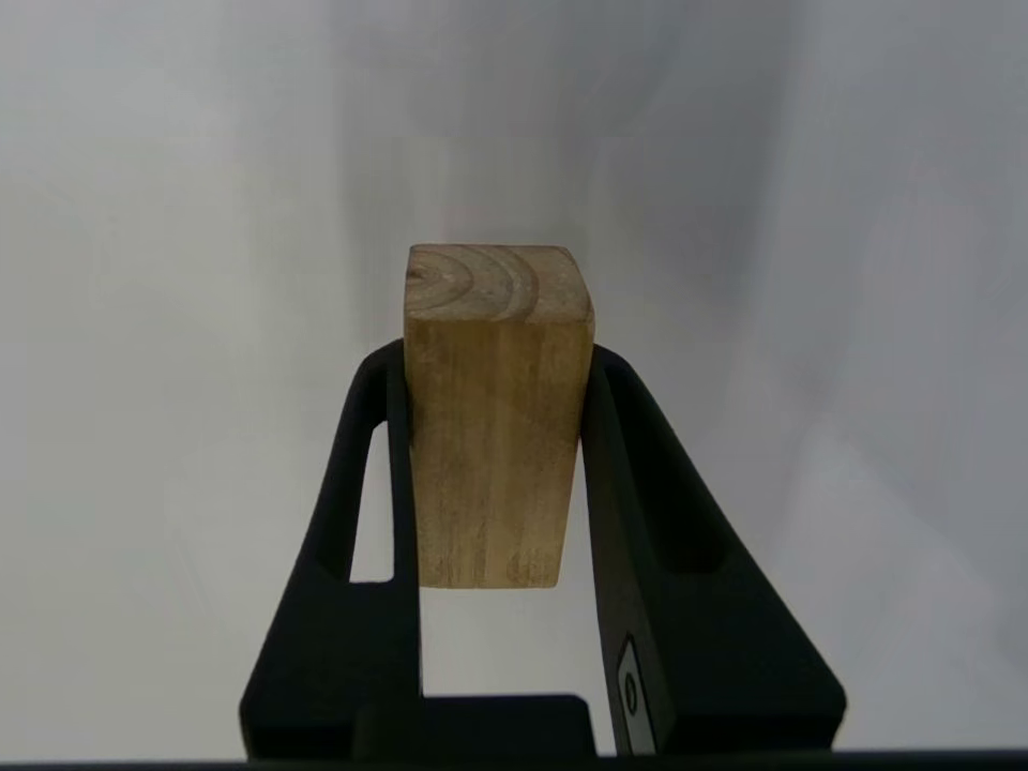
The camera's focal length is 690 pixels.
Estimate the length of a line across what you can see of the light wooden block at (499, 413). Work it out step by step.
Physical size: about 6.3 cm
Opposite edges: (499, 245), (499, 588)
Apparent size = 588 - 245 = 343 px
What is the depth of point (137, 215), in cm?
15.6
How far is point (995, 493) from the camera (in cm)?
18.5
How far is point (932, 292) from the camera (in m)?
0.155
